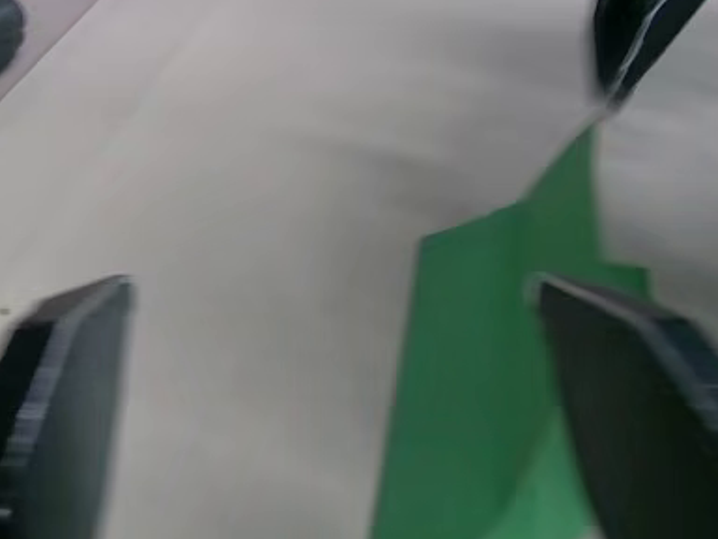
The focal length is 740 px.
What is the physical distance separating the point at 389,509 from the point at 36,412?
0.14 m

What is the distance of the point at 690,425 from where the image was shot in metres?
0.07

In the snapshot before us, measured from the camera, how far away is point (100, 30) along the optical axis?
1.104 feet

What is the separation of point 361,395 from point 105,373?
131 mm

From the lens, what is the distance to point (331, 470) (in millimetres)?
192

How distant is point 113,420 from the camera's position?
0.09m

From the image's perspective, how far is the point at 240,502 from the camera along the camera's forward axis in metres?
0.18

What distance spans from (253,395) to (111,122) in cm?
14.5

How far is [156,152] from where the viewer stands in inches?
10.90

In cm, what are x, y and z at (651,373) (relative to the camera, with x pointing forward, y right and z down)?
(7.5, 2.8, 1.0)

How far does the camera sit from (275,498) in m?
0.18

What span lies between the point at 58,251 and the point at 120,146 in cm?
5.8

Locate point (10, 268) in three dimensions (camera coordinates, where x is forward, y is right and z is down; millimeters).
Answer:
(231, -115, 0)

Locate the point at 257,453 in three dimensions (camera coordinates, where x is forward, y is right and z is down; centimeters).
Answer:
(19.3, -2.7, 4.8)

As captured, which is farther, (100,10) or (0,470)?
(100,10)

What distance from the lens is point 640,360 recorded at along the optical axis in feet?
0.25

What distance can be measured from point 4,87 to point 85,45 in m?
0.05

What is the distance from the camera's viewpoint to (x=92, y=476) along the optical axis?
2.97 inches
